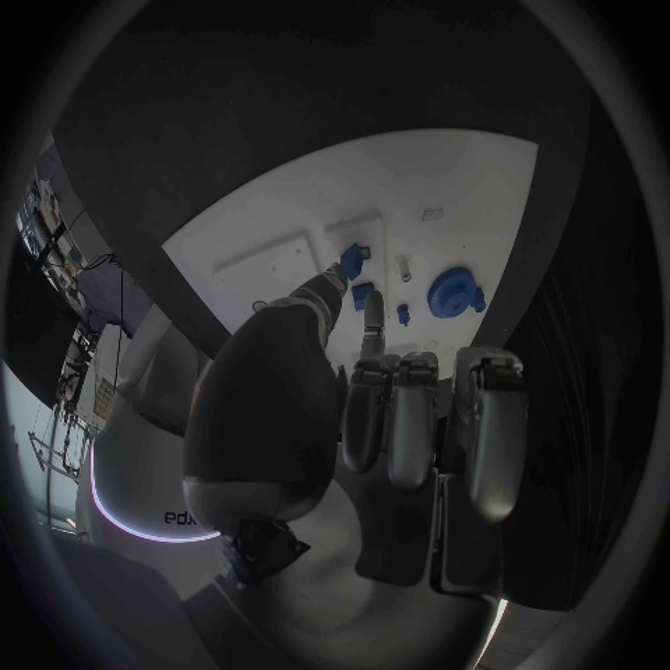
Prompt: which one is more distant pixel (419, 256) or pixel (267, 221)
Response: pixel (419, 256)

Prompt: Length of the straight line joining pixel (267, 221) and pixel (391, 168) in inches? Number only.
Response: 4

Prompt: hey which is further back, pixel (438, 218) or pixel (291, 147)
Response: pixel (438, 218)

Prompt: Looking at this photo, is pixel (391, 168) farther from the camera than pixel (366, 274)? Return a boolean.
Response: false

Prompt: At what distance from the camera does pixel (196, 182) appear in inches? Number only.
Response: 5

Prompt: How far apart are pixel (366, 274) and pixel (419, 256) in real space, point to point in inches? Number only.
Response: 2

